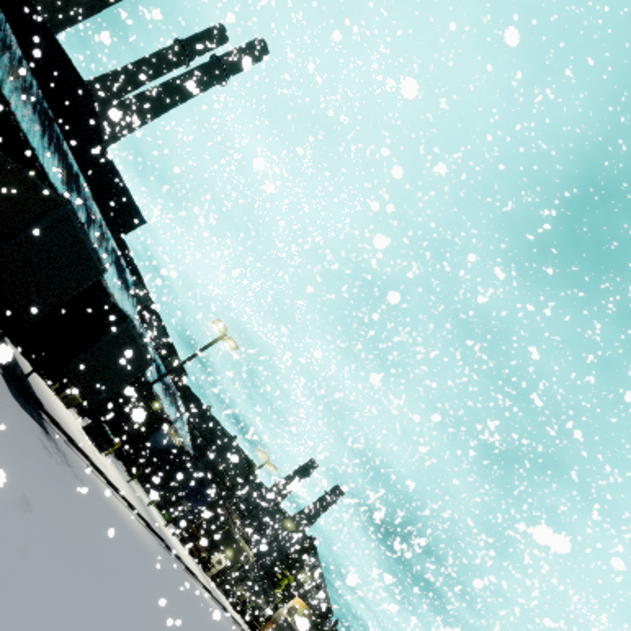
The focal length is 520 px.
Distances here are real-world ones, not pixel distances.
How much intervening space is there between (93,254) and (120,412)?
3084 centimetres

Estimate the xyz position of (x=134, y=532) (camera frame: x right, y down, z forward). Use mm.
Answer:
(-8272, 9838, 22257)

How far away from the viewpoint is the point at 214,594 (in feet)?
137

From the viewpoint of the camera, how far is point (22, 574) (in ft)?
23.4

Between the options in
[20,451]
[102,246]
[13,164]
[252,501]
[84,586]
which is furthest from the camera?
[252,501]

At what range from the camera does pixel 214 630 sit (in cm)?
2679

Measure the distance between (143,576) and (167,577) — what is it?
21.5 feet

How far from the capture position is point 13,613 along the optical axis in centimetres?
607

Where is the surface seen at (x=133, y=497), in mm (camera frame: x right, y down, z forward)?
(-10905, 10817, 29186)

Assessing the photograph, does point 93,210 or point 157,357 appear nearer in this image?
point 93,210

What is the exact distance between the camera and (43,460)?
45.5ft

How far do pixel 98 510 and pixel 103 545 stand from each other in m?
3.28

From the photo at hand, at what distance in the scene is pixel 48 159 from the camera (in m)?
23.2

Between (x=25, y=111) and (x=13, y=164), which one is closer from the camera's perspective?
(x=13, y=164)

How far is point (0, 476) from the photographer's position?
3.40 metres

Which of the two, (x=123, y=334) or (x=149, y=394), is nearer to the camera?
(x=123, y=334)

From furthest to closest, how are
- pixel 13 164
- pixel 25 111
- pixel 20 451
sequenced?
pixel 25 111, pixel 13 164, pixel 20 451

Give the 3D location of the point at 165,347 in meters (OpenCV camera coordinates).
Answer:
(-16.21, 3.49, 53.97)

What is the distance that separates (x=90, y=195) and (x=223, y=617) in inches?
1251

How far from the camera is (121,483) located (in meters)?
28.5

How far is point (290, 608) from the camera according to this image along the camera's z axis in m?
68.3

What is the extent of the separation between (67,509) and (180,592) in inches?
531

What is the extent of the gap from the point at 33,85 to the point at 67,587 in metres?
24.6
